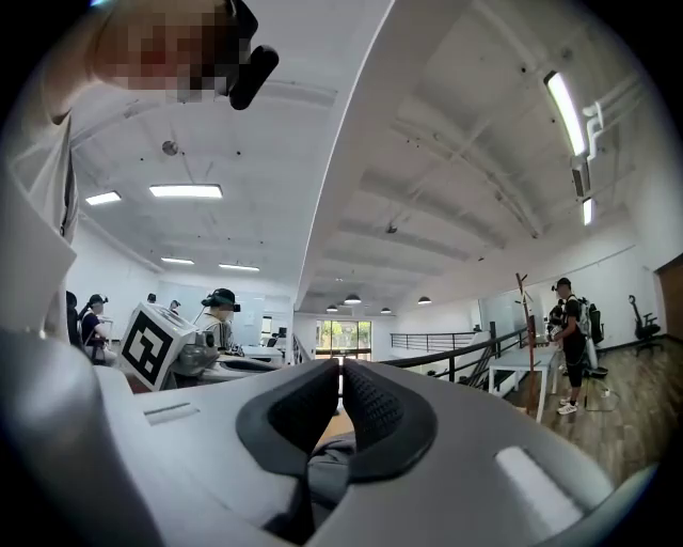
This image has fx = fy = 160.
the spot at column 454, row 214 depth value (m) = 3.27
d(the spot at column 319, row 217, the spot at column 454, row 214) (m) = 3.62
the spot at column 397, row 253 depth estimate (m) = 5.49
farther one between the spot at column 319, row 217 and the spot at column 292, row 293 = spot at column 292, row 293
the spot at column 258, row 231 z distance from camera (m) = 4.23
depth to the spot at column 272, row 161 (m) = 2.26
